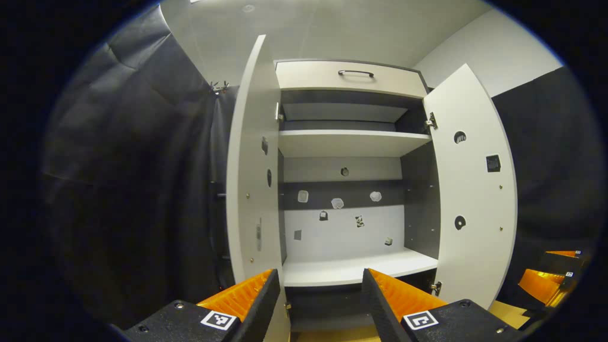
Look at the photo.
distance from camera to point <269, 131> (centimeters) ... 38.4
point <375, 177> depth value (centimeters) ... 75.2
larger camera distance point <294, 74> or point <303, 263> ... point <303, 263>
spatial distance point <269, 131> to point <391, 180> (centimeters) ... 58.5
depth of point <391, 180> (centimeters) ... 74.4
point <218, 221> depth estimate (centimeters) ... 86.3
